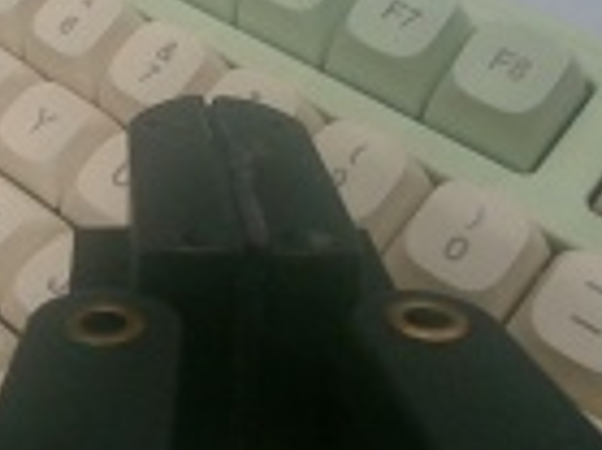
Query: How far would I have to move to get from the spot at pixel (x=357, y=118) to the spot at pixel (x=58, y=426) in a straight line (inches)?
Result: 3.8 in
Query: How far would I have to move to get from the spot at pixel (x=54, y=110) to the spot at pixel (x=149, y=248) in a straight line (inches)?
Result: 3.1 in
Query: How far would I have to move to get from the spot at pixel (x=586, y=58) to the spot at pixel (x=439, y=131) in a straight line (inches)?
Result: 1.0 in
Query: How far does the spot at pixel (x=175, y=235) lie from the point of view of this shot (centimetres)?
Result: 8.3 cm
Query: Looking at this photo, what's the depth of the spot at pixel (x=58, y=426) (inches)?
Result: 2.5 in
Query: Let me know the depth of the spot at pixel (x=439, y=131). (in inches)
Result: 5.9 in
